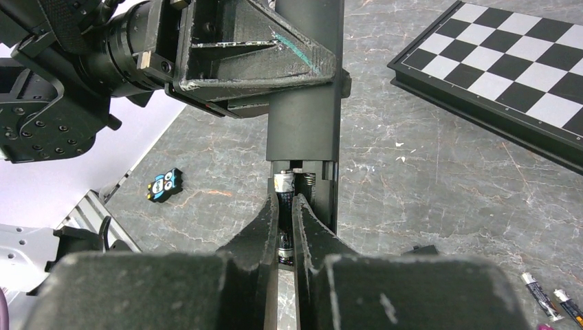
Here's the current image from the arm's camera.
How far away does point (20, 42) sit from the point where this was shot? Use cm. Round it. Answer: Relative to the camera, point (20, 42) sits at a depth of 19 centimetres.
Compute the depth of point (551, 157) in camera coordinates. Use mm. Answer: Relative to the camera, point (551, 157) sits at a depth of 328 millimetres.
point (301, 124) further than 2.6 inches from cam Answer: Yes.
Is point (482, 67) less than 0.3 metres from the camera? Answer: No.
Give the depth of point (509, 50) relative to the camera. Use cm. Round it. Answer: Relative to the camera, point (509, 50) sits at a depth of 38 centimetres.
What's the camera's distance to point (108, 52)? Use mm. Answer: The range from the camera to point (108, 52) is 203 millimetres.
